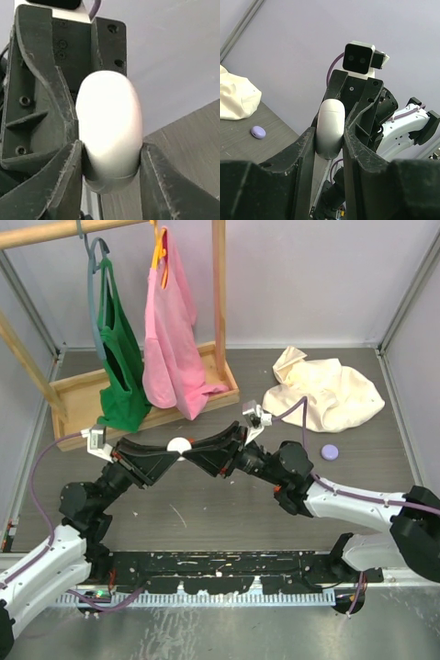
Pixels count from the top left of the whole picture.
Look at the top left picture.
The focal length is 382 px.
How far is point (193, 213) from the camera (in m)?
0.078
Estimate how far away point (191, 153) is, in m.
0.605
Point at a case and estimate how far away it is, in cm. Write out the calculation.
Location: (108, 123)
Opposite edges: (103, 71), (117, 187)
Size in the image = sqrt((117 - 103)^2 + (187 - 71)^2) = 117 px
True size: about 4.5 cm
Distance from the camera = focal length * true size / size in the image = 382 * 4.5 / 117 = 14.7 cm
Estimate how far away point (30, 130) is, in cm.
21.7
